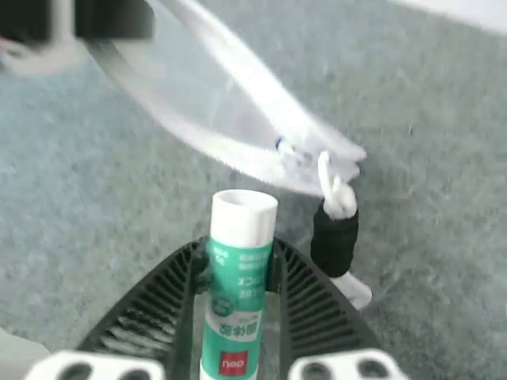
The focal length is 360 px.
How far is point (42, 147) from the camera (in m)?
0.362
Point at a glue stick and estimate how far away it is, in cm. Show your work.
Location: (243, 214)
Endpoints: (211, 283), (264, 289)
Span in pixels = sqrt((264 - 211)^2 + (289 - 283)^2) = 53 px
Physical span: about 1.8 cm
Distance = focal length * physical span / span in pixels = 360 * 1.8 / 53 = 12.2 cm
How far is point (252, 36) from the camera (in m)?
0.432
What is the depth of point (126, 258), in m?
0.284
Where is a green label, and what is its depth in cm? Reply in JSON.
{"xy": [233, 314], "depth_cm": 12.1}
